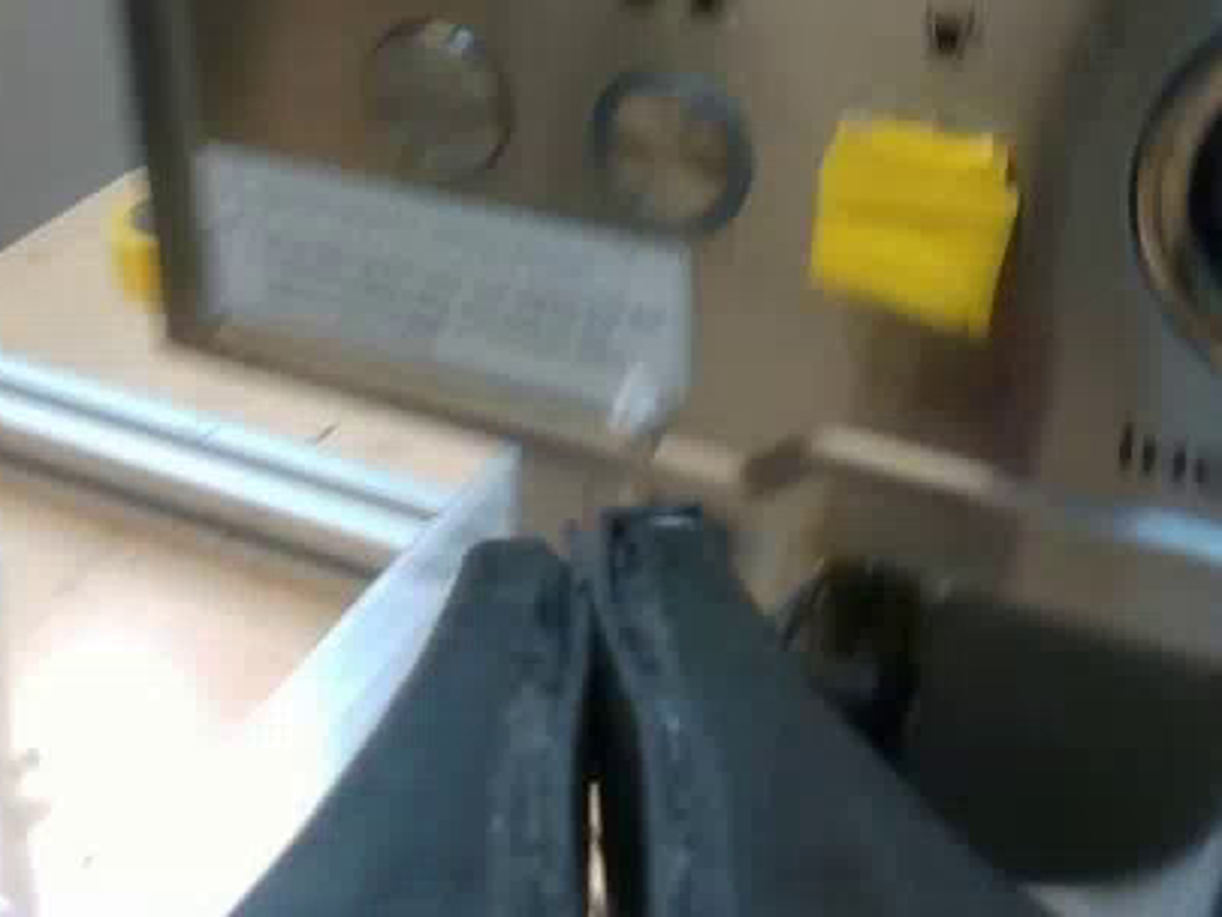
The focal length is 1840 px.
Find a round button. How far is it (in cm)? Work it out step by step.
Pixel: (671, 134)
Endpoints: (595, 152), (749, 152)
Apparent size = 749 − 595 = 154 px
Real size ≈ 1.9 cm
Distance from the camera = focal length × real size ÷ apparent size = 1840 × 1.9 ÷ 154 = 22.7 cm
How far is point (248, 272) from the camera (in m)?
0.249
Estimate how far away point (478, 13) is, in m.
0.213
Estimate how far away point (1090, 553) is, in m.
0.212
